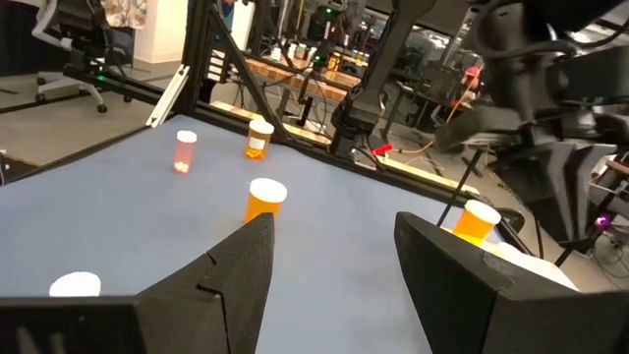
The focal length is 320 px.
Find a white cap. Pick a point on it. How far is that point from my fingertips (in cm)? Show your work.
Where the fingertips would meet: at (344, 229), depth ≈ 10.9 cm
White cap: at (267, 190), depth ≈ 39.1 cm
Forward = object depth - fingertip depth = 39.1 - 10.9 = 28.2 cm
Right of the fingertips ≈ -6.6 cm
Down from the fingertips ≈ 0.1 cm
Distance = √(forward² + right² + down²) = √(28.2² + (-6.6)² + 0.1²) = 29.0 cm
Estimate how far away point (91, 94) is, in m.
2.711
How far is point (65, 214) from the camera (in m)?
0.336
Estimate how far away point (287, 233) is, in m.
0.432
